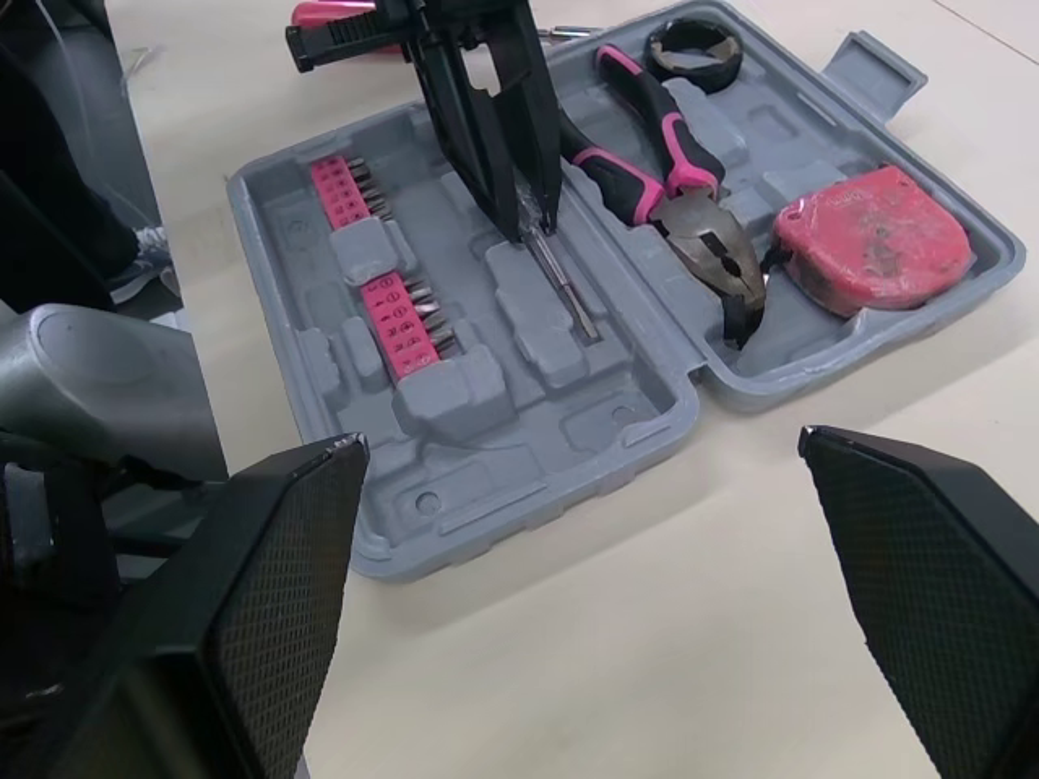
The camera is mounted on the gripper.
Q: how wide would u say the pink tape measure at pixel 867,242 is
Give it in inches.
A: 2.3 inches
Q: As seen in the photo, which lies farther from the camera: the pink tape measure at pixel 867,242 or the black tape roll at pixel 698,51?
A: The black tape roll
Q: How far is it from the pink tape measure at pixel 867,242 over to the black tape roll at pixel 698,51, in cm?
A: 14.5 centimetres
